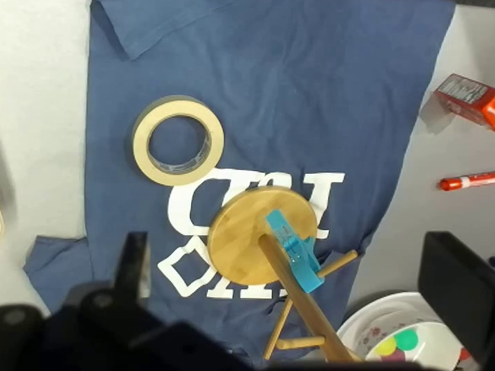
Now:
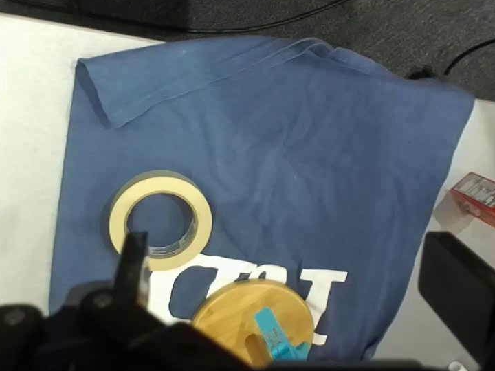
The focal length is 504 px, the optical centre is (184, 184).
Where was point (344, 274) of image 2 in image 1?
[341, 175]
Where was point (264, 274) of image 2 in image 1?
[271, 181]
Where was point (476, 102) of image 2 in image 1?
[456, 8]
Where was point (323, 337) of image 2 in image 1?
[325, 232]
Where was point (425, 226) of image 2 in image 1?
[412, 127]
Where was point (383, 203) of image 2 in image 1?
[375, 109]
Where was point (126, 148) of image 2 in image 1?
[142, 77]
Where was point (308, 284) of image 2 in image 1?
[310, 186]
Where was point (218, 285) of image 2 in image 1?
[232, 194]
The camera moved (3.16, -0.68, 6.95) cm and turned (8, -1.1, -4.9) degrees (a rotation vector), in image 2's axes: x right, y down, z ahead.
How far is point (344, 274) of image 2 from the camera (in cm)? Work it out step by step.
Match in image 1: (341, 175)
Lens distortion: small
Without the rotation = (341, 175) rotated by (-8, 1.1, 4.9) degrees = (350, 260)
Parallax in y = 260 - 274 = -14 px
Pixels from centre = 260 - 184 = 76 px
Depth = (focal length * move down - pixels from centre * move ahead) / parallax = (504 * (-0.68) - 76 * 6.95) / (-14) = (-342.72 - 528.2) / (-14) = -870.92 / (-14) = 62.2 cm
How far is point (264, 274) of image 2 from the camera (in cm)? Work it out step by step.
Match in image 1: (271, 181)
Lens distortion: small
Without the rotation = (271, 181) rotated by (-8, 1.1, 4.9) degrees = (279, 260)
Parallax in x = 279 - 264 = 15 px
Pixels from centre = 279 - 184 = 95 px
Depth = (focal length * move right - pixels from centre * move ahead) / parallax = (504 * 3.16 - 95 * 6.95) / 15 = (1592.64 - 660.25) / 15 = 932.39 / 15 = 62.2 cm
